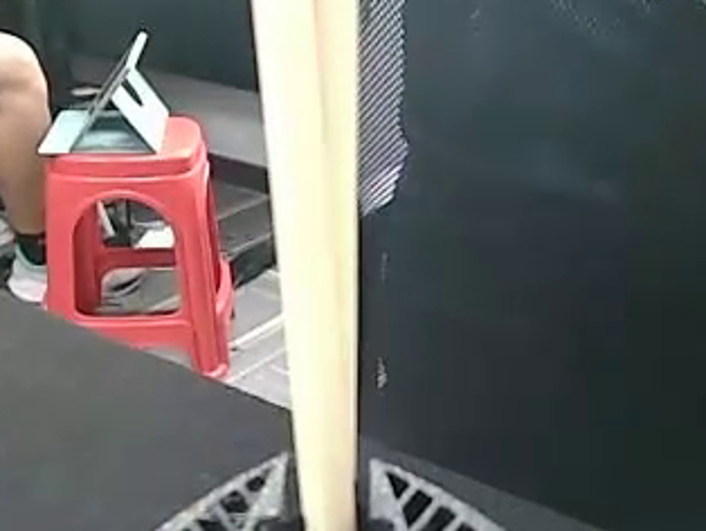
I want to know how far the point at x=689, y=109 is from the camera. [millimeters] about 514 mm
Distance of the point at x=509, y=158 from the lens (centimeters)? about 56.9 cm
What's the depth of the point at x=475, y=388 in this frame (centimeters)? about 64.5 cm
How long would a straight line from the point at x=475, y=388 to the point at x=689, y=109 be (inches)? about 8.8 in
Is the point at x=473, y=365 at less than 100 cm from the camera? yes
